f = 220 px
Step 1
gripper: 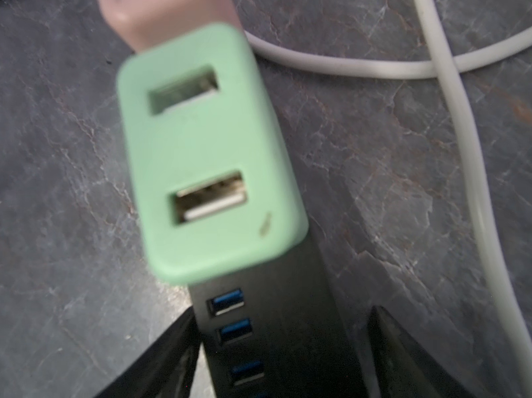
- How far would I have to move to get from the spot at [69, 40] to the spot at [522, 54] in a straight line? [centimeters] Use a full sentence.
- The direct distance between the spot at [69, 40] and the spot at [522, 54] works out to 25.6 centimetres.
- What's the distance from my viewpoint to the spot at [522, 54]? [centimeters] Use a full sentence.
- The camera is separated from the spot at [522, 54] by 9.4 centimetres.
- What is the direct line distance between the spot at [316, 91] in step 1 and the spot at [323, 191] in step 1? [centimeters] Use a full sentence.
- The distance from the spot at [316, 91] in step 1 to the spot at [323, 191] in step 1 is 4.9 centimetres.
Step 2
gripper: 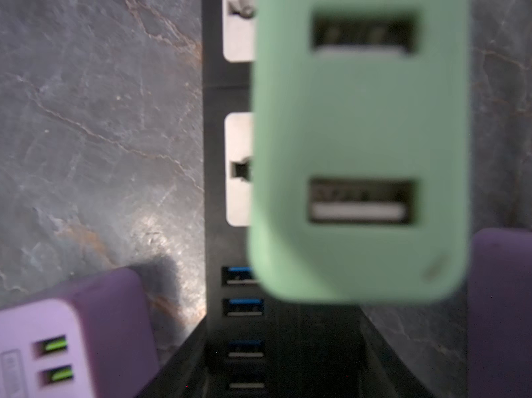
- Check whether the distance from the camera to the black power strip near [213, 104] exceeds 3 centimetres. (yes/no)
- yes
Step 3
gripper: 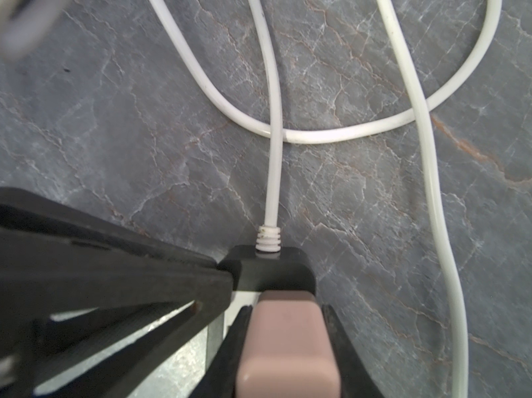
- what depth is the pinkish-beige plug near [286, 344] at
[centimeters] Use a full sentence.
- Seen from the camera, the pinkish-beige plug near [286, 344] lies at a depth of 6.3 centimetres.
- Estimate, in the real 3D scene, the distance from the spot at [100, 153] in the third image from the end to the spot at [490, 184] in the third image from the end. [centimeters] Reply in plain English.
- Straight-line distance, the spot at [100, 153] in the third image from the end to the spot at [490, 184] in the third image from the end: 20.1 centimetres.
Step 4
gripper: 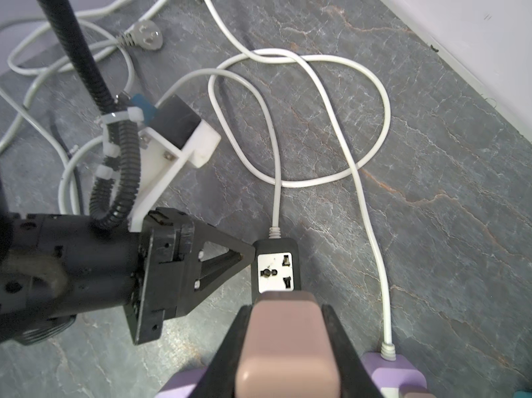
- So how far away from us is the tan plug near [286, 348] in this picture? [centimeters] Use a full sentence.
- The tan plug near [286, 348] appears at a camera distance of 6.4 centimetres.
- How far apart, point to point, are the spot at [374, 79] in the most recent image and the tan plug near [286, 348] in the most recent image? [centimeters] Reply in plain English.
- Straight-line distance, the spot at [374, 79] in the most recent image to the tan plug near [286, 348] in the most recent image: 32.6 centimetres.
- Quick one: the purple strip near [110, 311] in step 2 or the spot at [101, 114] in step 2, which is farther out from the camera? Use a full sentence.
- Of the spot at [101, 114] in step 2 and the purple strip near [110, 311] in step 2, the one with the larger depth is the spot at [101, 114] in step 2.
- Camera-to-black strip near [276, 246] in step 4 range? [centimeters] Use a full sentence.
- The picture puts the black strip near [276, 246] in step 4 at a depth of 22.9 centimetres.
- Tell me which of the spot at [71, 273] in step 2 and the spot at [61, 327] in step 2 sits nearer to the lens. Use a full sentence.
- When the spot at [71, 273] in step 2 and the spot at [61, 327] in step 2 are compared by distance to the camera, the closer is the spot at [61, 327] in step 2.
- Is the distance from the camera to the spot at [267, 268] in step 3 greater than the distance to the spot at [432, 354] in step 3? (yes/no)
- no
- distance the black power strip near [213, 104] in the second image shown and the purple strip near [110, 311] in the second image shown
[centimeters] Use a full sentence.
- The distance from the black power strip near [213, 104] in the second image shown to the purple strip near [110, 311] in the second image shown is 8.4 centimetres.
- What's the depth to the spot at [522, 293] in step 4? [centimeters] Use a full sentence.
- The picture puts the spot at [522, 293] in step 4 at a depth of 22.4 centimetres.
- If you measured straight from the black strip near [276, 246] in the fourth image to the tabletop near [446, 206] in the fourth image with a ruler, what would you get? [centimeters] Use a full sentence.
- A string stretched from the black strip near [276, 246] in the fourth image to the tabletop near [446, 206] in the fourth image would measure 20.7 centimetres.
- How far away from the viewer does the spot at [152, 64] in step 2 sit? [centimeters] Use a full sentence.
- The camera sees the spot at [152, 64] in step 2 at a depth of 11.0 centimetres.
